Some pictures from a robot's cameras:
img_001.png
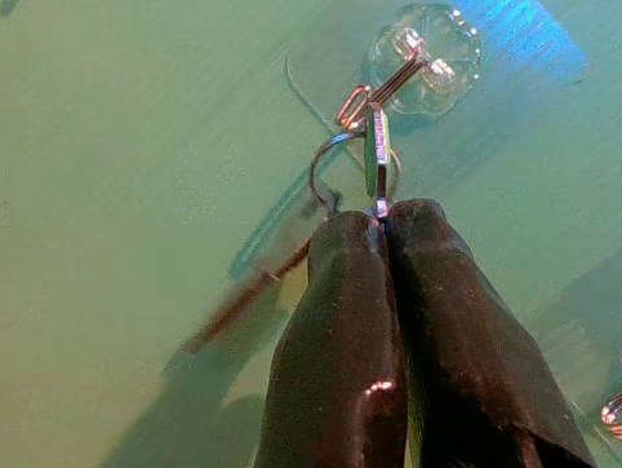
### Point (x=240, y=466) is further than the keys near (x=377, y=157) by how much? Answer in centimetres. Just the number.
6.0

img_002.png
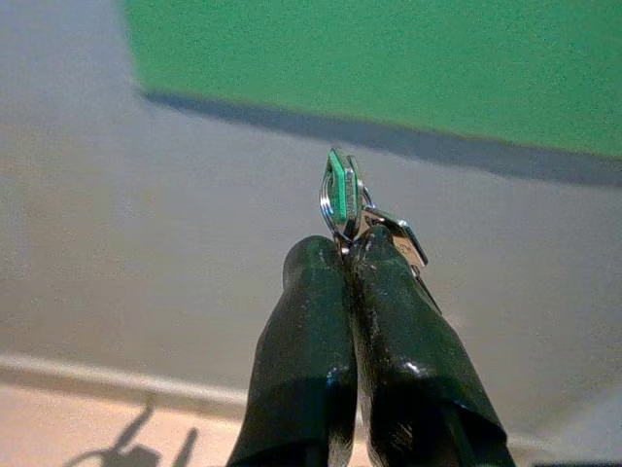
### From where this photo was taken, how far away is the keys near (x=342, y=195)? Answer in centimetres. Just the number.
9.7

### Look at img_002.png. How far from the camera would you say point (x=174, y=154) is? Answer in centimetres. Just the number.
35.0

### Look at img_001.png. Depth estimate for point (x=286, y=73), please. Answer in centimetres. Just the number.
14.6

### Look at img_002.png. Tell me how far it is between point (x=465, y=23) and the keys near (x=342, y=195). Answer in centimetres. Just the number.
20.5

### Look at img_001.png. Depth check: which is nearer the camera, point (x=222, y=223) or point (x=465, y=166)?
point (x=465, y=166)

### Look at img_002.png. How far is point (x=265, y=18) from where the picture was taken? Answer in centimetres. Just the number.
25.8

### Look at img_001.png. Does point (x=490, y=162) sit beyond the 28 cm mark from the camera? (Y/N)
N

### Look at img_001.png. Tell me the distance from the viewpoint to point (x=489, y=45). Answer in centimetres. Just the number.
12.7

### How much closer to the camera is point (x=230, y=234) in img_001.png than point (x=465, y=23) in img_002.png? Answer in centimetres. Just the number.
8.2

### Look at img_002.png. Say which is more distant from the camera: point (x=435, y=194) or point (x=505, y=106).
point (x=435, y=194)

